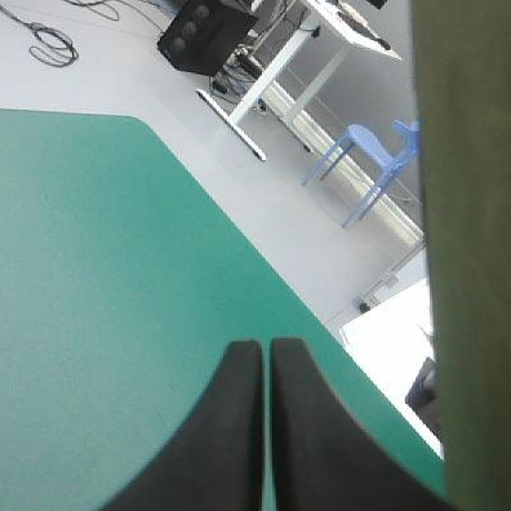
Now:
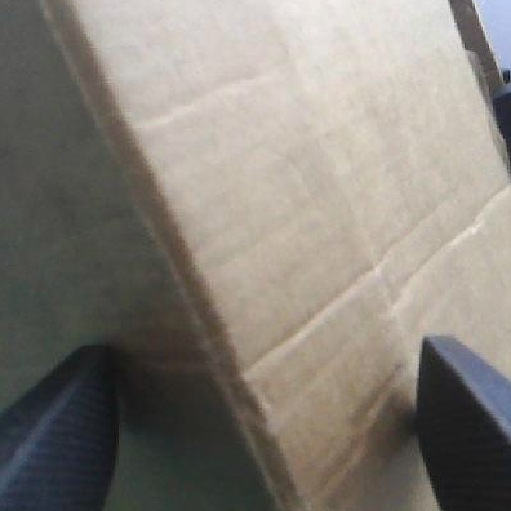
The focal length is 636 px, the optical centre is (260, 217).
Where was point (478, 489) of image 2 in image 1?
on the gripper
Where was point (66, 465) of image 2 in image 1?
on the gripper
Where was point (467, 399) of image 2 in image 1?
on the gripper
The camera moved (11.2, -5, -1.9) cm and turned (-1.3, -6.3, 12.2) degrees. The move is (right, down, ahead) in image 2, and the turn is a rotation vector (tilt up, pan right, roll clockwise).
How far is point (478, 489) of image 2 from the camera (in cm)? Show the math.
Same point in image 1: it moves with the camera, so can't triangulate
Depth ≈ 9.2 cm
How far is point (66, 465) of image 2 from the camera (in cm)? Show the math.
Same point in image 1: it moves with the camera, so can't triangulate
Depth ≈ 9.3 cm
